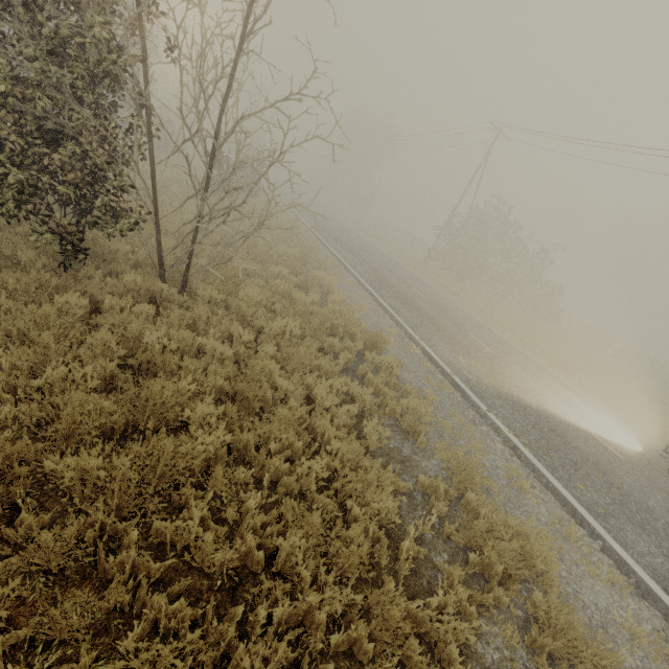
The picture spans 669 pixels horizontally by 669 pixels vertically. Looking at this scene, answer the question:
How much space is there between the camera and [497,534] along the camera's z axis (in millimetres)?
4371

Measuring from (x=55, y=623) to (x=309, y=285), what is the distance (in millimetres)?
9684

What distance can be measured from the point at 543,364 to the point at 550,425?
8009mm

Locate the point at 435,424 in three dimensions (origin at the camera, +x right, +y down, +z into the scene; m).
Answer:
(2.09, 1.88, 6.94)

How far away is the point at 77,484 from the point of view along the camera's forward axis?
318cm

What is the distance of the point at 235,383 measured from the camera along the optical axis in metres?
5.50

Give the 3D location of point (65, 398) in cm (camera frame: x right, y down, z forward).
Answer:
(-303, 72, 376)

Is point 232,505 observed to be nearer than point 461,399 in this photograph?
Yes

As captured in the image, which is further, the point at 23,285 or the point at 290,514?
the point at 23,285

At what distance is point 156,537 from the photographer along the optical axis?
337cm

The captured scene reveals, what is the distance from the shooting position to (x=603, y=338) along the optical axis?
85.0 ft

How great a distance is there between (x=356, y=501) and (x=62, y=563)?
3.05 metres

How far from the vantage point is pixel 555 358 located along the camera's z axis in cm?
1712

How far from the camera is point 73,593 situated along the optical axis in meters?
2.78

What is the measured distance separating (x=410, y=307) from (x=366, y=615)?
11682mm

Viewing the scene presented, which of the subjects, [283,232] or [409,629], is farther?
[283,232]

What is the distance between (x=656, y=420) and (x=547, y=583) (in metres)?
13.9

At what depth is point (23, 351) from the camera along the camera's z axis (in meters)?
4.19

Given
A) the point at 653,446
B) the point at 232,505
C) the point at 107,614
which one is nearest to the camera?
the point at 107,614

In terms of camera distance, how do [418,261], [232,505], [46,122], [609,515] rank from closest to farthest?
1. [232,505]
2. [46,122]
3. [609,515]
4. [418,261]

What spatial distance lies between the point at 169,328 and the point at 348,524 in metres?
4.69

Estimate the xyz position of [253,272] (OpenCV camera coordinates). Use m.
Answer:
(-2.56, -1.96, 10.55)

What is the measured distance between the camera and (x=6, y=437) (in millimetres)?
3652
